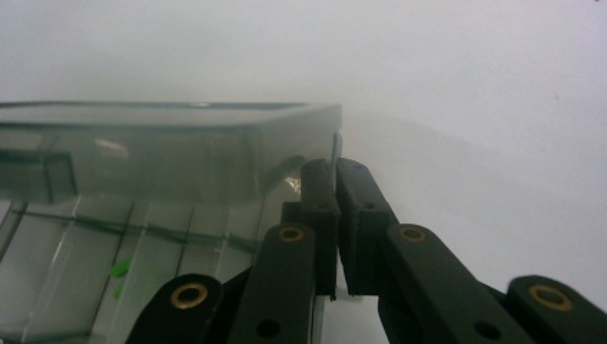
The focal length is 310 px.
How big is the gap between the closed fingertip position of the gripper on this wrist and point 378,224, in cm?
3.6

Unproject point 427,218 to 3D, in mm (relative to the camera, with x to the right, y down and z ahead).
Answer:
(73, 27, 182)

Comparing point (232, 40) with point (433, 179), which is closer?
point (433, 179)

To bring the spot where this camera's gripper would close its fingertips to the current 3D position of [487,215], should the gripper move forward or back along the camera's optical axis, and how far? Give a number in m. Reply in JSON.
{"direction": "forward", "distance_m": 0.065}

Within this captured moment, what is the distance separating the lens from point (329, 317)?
0.563ft

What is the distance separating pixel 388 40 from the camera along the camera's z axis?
23.3 cm

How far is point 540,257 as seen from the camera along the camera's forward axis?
16.5 cm

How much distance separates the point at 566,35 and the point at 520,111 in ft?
0.23

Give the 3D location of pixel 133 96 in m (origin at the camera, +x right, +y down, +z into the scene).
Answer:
(-0.141, -0.064, 0.259)

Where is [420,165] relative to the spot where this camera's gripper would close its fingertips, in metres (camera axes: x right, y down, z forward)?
(0.065, -0.013, 0.082)

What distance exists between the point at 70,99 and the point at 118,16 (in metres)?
0.10

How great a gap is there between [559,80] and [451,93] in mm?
66

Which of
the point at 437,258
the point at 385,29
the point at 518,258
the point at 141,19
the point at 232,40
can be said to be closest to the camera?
the point at 437,258

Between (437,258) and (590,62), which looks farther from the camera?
(590,62)

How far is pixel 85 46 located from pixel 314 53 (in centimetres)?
22.5

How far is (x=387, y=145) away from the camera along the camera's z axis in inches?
8.00

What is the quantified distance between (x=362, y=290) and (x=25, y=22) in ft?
1.42

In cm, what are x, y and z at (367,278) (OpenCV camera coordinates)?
(1.7, 2.7, 7.9)

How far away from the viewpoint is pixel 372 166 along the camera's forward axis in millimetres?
200

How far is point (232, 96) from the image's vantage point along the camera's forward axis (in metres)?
0.24

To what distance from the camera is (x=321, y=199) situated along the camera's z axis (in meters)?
0.09

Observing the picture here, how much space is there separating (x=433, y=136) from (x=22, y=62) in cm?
38.1

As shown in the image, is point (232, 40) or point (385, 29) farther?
point (232, 40)

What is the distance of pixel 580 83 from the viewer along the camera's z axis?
19.5cm

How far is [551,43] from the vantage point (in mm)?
208

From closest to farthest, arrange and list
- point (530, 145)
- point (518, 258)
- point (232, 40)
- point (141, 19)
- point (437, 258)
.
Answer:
point (437, 258) → point (518, 258) → point (530, 145) → point (232, 40) → point (141, 19)

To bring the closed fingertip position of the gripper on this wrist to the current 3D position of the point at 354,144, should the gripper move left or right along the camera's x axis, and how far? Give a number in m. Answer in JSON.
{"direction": "right", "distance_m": 0.026}
